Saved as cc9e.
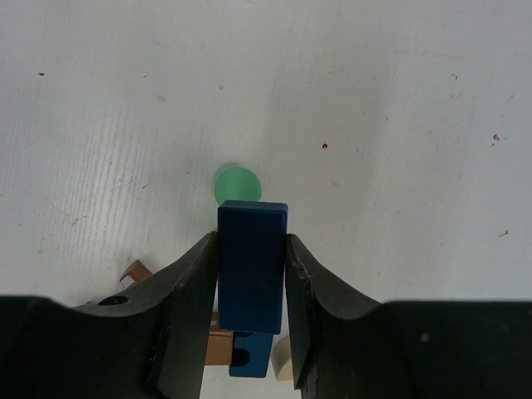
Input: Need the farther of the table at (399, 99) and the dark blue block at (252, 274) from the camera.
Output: table
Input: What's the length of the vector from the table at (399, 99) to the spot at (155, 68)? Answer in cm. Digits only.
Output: 19.6
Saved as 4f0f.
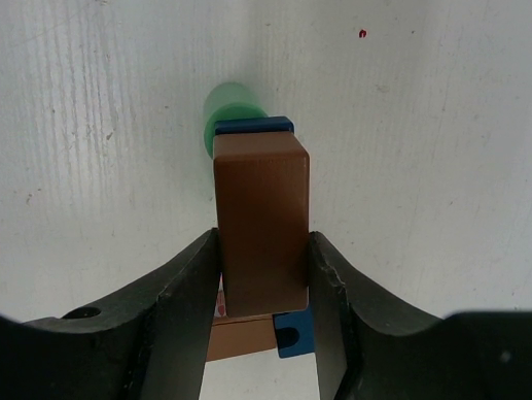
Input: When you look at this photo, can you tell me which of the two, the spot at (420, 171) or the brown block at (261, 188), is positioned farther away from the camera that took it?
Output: spot at (420, 171)
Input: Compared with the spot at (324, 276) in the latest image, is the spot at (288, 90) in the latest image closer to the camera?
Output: No
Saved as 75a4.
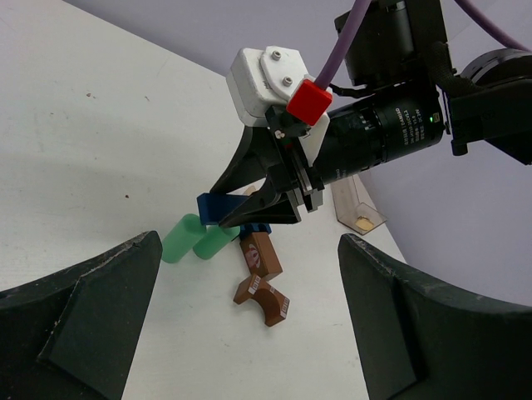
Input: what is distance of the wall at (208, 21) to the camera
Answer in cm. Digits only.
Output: 60.6
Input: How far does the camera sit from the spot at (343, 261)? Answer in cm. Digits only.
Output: 14.2
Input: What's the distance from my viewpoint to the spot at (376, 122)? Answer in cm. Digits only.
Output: 24.8
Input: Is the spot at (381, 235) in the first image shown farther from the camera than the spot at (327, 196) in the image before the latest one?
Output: Yes
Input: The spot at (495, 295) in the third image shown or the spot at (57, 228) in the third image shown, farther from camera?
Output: spot at (495, 295) in the third image shown
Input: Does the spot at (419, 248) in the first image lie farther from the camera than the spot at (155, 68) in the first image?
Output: Yes
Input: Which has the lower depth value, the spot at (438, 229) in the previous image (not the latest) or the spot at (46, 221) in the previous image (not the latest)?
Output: spot at (46, 221) in the previous image (not the latest)
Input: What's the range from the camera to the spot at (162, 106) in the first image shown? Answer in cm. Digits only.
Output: 24.0
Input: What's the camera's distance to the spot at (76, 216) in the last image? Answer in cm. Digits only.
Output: 32.7
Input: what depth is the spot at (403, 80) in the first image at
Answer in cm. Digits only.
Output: 26.9
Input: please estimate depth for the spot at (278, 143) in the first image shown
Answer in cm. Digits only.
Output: 25.9
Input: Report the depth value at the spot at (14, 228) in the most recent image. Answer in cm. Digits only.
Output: 28.4
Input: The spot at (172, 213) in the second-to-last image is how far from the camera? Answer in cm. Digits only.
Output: 23.8
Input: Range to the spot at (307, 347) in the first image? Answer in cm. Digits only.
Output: 7.2
